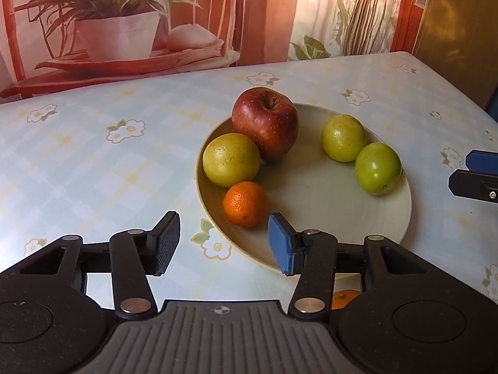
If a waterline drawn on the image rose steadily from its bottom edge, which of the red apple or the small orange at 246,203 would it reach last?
The red apple.
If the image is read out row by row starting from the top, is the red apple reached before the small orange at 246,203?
Yes.
